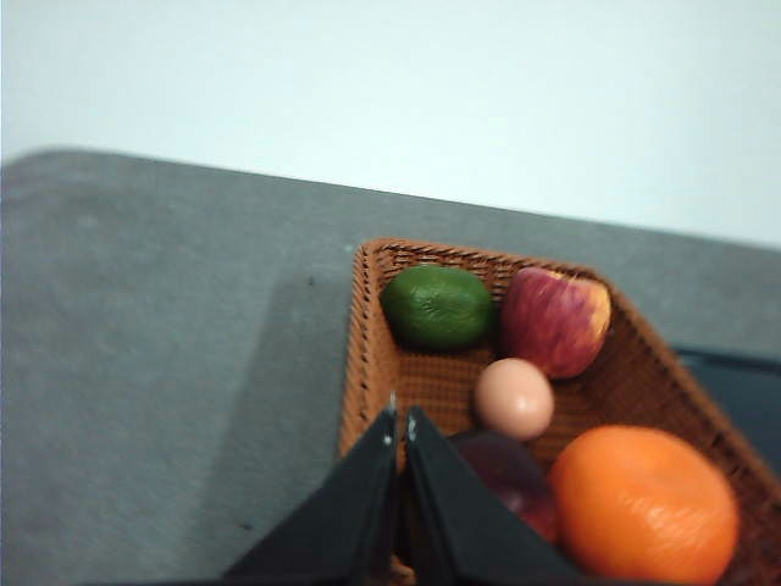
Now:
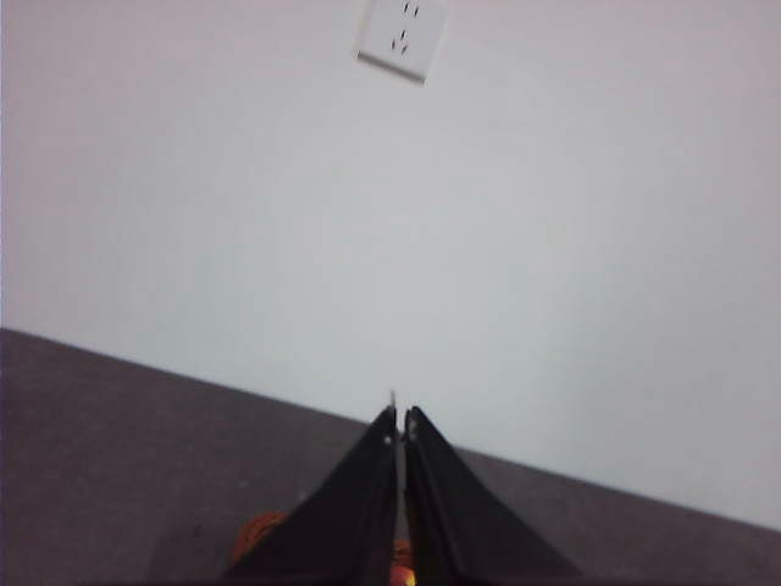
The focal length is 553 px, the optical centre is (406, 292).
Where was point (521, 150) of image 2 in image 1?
out of view
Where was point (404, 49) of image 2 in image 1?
out of view
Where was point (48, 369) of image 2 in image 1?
[131, 172]
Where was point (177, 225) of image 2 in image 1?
out of view
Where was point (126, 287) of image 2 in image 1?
[186, 80]
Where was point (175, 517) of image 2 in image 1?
[285, 272]
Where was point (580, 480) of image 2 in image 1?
[707, 237]
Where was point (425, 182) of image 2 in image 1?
out of view
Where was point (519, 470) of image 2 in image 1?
[637, 231]
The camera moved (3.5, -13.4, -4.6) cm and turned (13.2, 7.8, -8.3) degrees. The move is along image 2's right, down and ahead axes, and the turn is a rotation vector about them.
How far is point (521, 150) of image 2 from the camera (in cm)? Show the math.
In image 1: out of view, so can't triangulate
Depth ≈ 74.4 cm
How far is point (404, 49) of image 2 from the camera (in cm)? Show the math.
In image 1: out of view, so can't triangulate
Depth ≈ 69.3 cm
